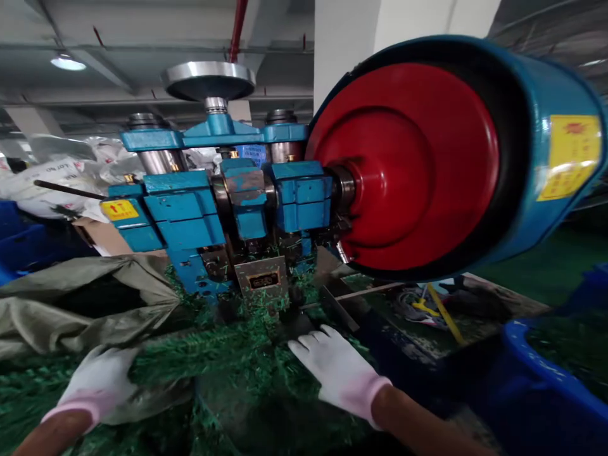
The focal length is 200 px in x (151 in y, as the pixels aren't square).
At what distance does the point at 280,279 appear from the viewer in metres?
0.291

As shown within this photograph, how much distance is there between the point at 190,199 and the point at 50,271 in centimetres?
95.1

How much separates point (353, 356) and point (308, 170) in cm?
38.3

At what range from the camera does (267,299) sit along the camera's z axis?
30.4 centimetres

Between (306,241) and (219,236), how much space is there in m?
0.155

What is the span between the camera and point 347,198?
0.254 m

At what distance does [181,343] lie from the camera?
33.4 cm

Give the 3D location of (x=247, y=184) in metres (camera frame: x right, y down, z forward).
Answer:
(-0.056, -0.057, 0.191)

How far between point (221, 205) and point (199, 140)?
14.3 cm

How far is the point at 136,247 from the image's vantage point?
0.554 ft

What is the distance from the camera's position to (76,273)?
1.953 ft

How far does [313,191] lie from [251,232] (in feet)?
0.324

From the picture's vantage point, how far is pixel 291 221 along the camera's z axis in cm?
23.0

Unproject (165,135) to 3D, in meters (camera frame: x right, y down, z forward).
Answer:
(-0.171, -0.152, 0.222)

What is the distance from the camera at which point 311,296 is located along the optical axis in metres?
0.554

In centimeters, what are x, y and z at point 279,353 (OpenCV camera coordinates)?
(-4.5, 30.3, 35.8)

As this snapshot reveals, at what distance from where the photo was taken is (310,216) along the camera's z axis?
0.754 feet

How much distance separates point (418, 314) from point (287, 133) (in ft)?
2.555
